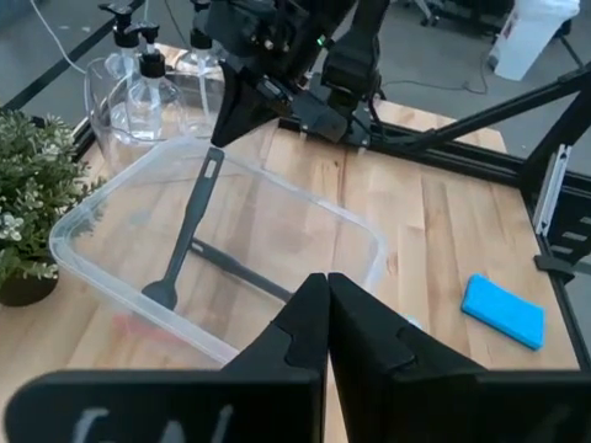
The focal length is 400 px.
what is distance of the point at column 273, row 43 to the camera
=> In this image, the depth of the point at column 273, row 43 is roughly 314 millimeters.
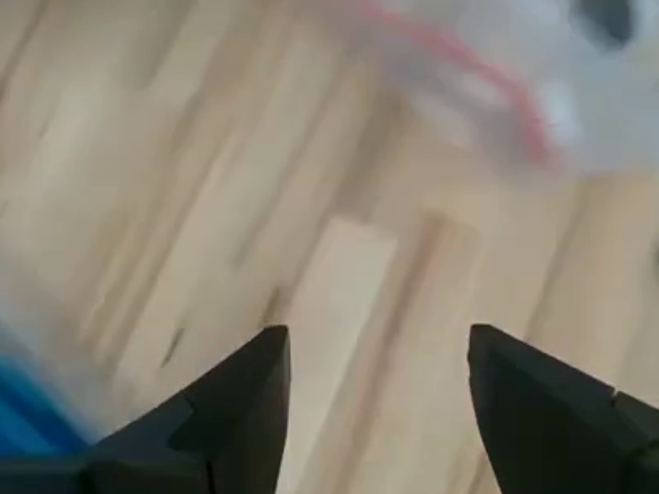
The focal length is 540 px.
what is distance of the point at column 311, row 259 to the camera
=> In this image, the depth of the point at column 311, row 259 is roughly 299 millimeters.
